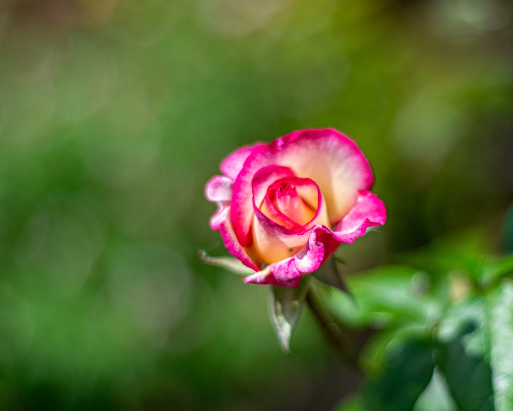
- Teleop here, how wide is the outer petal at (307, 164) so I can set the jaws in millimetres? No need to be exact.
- To fit around the outer petal at (307, 164), the fingers should spread 45 mm.
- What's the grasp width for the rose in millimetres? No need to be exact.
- The real width of the rose is roughly 52 mm.
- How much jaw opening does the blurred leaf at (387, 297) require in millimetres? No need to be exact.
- A gripper closing on the blurred leaf at (387, 297) needs an opening of about 26 mm.
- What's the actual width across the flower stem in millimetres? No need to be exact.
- In reality, the flower stem is 6 mm wide.
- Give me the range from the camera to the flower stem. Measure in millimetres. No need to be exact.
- The distance from the camera to the flower stem is 272 mm.
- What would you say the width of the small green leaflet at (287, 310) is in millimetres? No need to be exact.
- The small green leaflet at (287, 310) measures 10 mm across.
